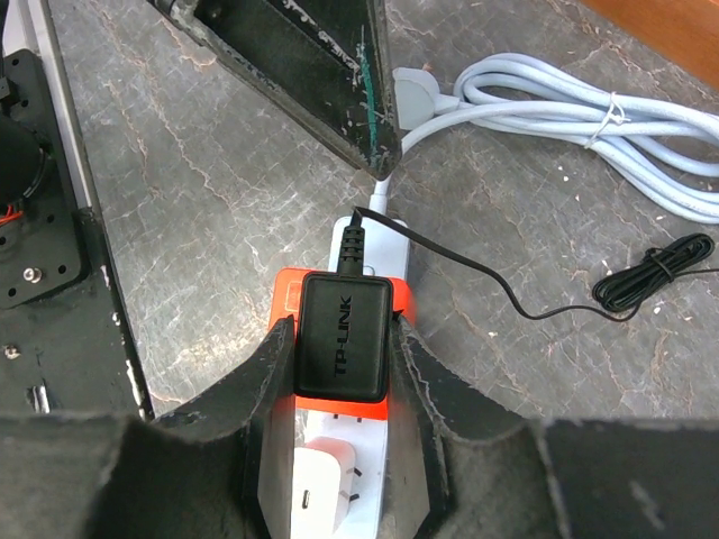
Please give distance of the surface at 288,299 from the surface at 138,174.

19.9 centimeters

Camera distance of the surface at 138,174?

34.1 centimeters

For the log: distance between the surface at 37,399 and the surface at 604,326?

35.4 centimeters

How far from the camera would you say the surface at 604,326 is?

27.2 centimeters

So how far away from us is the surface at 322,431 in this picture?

25.7 centimeters

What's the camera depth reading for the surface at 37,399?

31.1 centimeters

